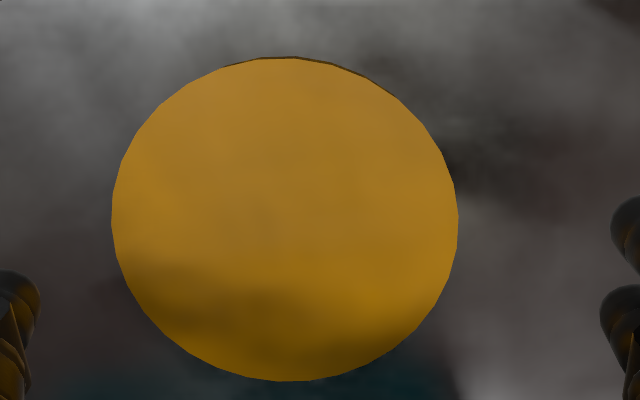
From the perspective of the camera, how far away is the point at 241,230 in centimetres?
16.1

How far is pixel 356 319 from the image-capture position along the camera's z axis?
0.169 metres

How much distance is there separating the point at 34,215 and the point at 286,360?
9.2 cm

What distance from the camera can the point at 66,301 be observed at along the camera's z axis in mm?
180

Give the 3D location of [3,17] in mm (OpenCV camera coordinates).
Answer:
(-89, -51, 151)

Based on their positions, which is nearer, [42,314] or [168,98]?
[168,98]

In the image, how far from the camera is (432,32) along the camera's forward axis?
0.152 meters

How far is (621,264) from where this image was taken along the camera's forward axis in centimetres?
17.5

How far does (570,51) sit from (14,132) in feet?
0.543

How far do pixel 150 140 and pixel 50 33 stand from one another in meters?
0.042

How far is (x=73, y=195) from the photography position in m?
0.168

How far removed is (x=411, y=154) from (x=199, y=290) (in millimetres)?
76

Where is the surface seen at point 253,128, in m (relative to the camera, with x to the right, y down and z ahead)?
(-0.019, -0.020, 0.150)

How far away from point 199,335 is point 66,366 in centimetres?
5.6

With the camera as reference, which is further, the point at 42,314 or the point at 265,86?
the point at 42,314

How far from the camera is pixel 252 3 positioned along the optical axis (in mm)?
150

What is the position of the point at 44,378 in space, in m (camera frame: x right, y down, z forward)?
(-0.097, 0.063, 0.190)

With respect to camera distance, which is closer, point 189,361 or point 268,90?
point 268,90

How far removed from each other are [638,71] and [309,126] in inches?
3.81

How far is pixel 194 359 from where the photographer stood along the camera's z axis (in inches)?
7.38

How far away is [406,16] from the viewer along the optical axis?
0.151m
